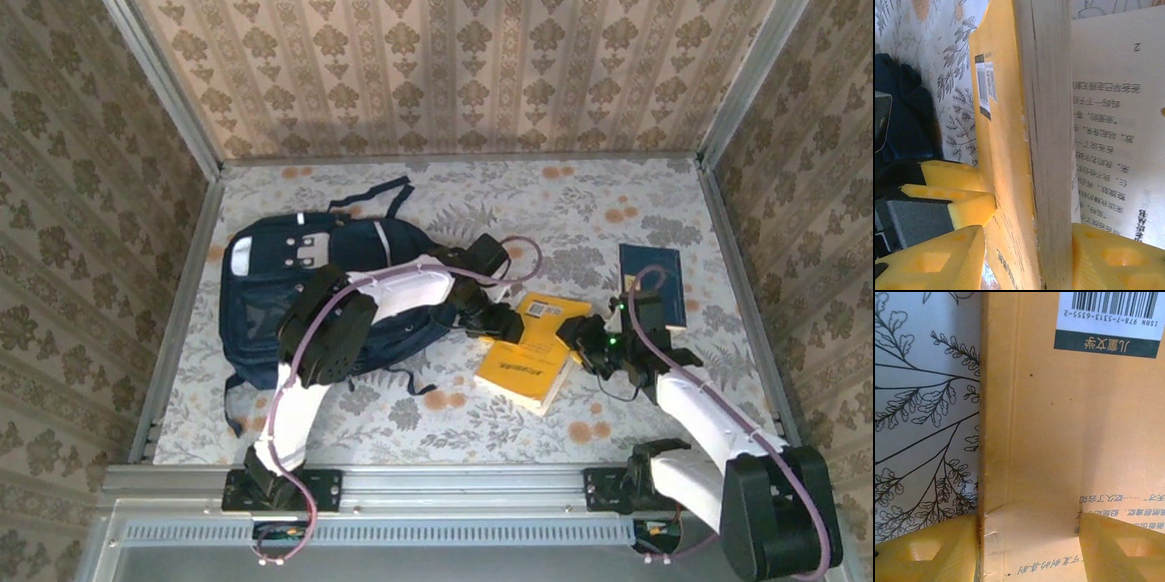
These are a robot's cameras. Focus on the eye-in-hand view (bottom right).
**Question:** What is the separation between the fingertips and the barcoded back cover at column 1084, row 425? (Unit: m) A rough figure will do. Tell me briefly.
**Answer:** The gap is 0.04m.

